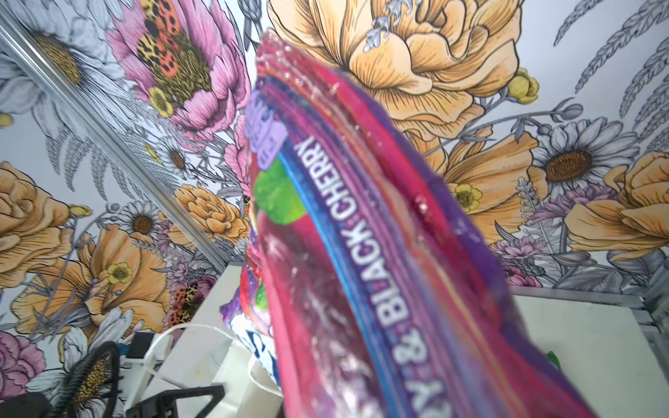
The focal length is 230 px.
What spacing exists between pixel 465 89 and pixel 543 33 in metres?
0.087

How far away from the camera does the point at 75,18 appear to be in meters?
0.458

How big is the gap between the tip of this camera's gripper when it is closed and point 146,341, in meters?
0.353

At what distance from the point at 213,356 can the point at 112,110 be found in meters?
0.670

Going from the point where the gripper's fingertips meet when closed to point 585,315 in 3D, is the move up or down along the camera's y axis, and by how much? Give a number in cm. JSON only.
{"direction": "down", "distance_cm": 12.4}

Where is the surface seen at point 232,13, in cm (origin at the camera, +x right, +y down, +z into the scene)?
(-15.0, -30.7, 37.0)

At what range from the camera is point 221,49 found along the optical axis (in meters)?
0.411

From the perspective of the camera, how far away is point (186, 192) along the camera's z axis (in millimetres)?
737

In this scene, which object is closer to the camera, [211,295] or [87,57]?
[87,57]

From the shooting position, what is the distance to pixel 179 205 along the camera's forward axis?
31.45 inches

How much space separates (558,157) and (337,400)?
47.6 centimetres

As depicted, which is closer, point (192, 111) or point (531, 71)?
point (531, 71)

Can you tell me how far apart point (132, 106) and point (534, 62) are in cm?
78.2

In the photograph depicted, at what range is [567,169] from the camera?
361 millimetres

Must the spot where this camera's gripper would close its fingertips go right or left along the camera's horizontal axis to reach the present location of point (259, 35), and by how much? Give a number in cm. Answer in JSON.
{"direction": "left", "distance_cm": 10.8}

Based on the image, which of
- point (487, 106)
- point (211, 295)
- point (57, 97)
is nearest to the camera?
point (487, 106)

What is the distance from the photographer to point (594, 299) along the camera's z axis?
49.2cm

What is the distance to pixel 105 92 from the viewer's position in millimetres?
561

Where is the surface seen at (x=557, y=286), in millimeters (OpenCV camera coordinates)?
(518, 137, 528)

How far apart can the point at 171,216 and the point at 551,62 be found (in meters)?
0.975

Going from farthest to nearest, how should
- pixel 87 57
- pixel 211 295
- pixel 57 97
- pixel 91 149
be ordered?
pixel 211 295 → pixel 91 149 → pixel 57 97 → pixel 87 57

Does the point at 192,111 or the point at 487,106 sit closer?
the point at 487,106

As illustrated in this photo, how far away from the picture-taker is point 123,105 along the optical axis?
571 mm

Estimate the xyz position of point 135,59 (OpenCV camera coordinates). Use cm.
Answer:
(-39.2, -30.9, 47.8)

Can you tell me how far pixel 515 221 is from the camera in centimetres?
44.7

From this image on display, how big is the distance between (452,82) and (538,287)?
49.9cm

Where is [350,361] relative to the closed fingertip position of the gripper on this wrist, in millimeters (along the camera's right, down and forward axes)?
(7, -19, -38)
